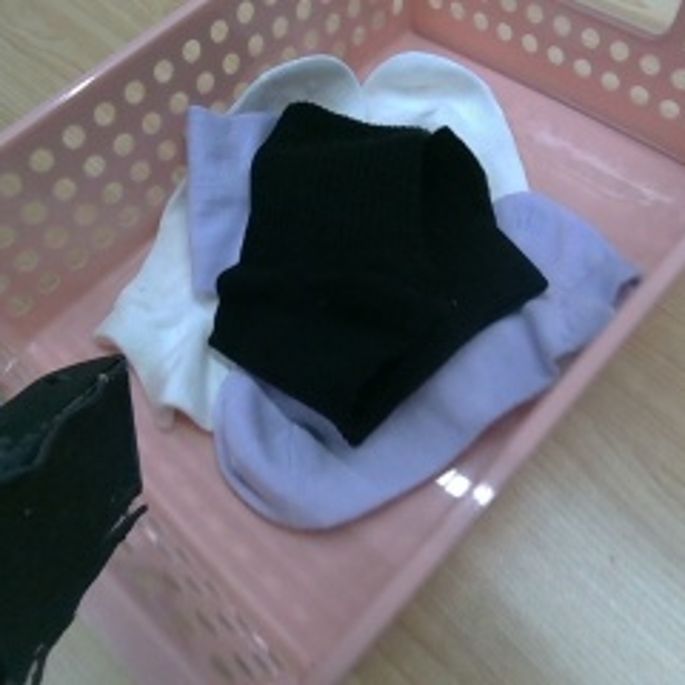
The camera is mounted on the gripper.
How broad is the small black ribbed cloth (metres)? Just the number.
0.134
